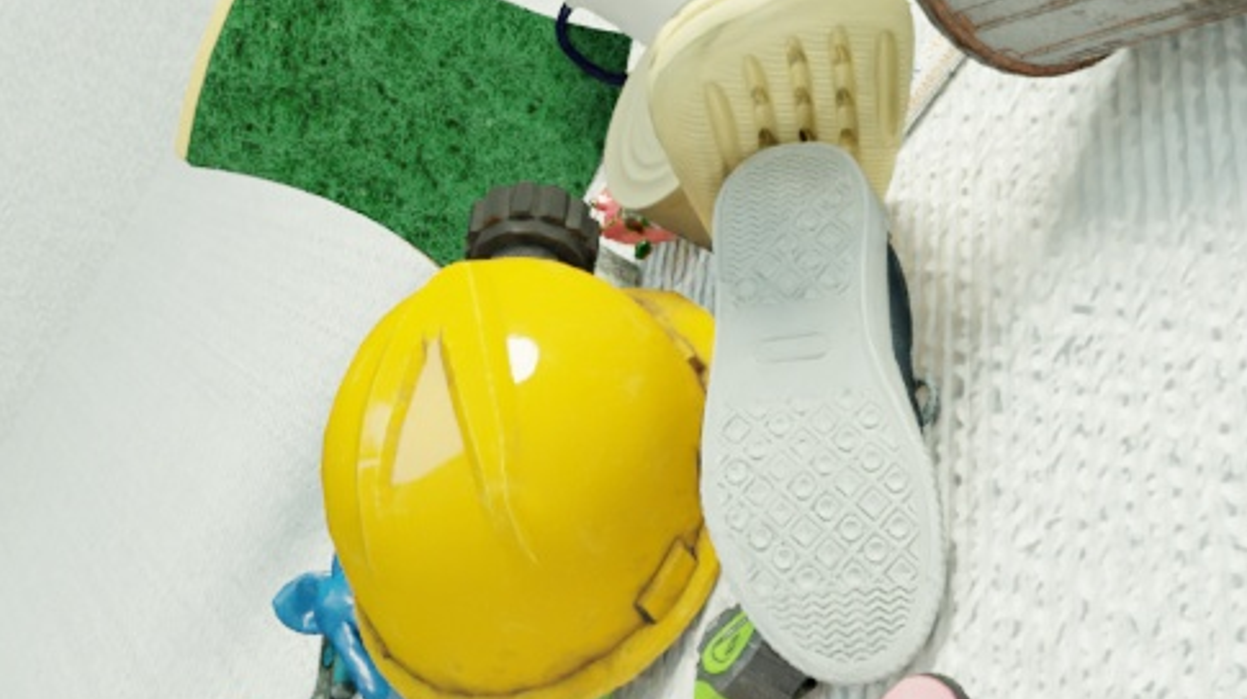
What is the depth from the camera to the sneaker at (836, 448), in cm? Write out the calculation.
Opposite edges: (757, 150), (867, 685)
Physical size across the line of sight: about 21.7 cm
Apparent size = sqrt((867 - 757)^2 + (685 - 150)^2) = 546 px
Focal length: about 2360 px
Depth = focal length * physical size / apparent size = 2360 * 21.7 / 546 = 93.8 cm
